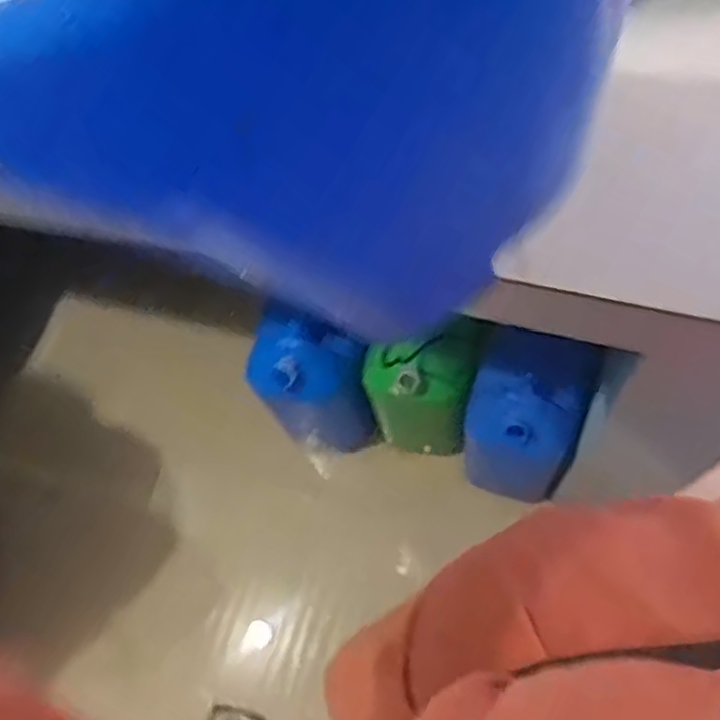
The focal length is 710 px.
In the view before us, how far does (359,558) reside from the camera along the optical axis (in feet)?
8.593

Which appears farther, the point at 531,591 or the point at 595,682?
the point at 531,591

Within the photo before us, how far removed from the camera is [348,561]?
8.610 feet

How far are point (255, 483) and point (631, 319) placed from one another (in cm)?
195.2

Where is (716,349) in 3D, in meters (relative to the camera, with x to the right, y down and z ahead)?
(0.333, -0.010, 0.638)

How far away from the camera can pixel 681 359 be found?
67.4cm

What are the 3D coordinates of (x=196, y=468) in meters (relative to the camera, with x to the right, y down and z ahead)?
(-0.503, 0.328, 2.407)

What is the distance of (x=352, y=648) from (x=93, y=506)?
1.001 m

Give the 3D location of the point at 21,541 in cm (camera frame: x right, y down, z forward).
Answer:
(-59.2, 31.2, 140.9)

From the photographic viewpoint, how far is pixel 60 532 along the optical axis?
4.774 ft

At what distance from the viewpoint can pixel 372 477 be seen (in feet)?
8.295

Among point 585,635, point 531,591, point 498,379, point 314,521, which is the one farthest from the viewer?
point 314,521

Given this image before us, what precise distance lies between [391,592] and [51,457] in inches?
59.86

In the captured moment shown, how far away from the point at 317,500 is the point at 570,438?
5.016 feet

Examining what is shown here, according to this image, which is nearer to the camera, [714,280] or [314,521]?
[714,280]

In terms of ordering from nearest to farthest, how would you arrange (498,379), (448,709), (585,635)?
(448,709)
(585,635)
(498,379)

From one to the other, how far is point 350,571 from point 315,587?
0.131m

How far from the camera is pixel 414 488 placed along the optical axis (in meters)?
2.571

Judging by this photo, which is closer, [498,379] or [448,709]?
[448,709]

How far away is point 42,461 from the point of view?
144.7cm

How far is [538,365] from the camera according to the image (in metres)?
1.150

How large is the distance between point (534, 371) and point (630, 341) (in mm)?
490

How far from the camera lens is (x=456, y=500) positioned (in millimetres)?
2571
